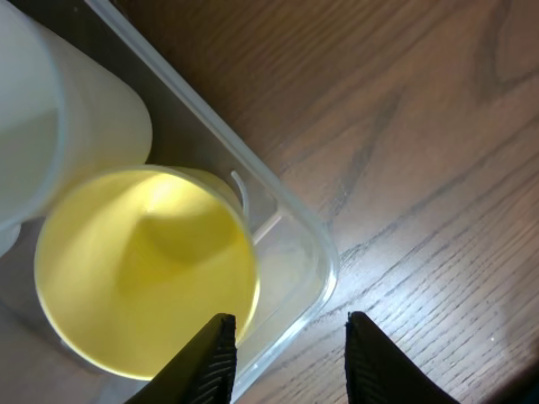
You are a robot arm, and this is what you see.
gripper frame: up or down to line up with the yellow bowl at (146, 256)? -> down
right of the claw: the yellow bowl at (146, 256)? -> Nope
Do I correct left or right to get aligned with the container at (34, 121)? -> left
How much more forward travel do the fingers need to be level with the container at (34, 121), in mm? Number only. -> 38
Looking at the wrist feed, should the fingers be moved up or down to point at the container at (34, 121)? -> up
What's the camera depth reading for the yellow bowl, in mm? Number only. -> 175
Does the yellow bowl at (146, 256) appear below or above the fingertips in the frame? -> Above
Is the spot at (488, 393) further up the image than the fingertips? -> Nope
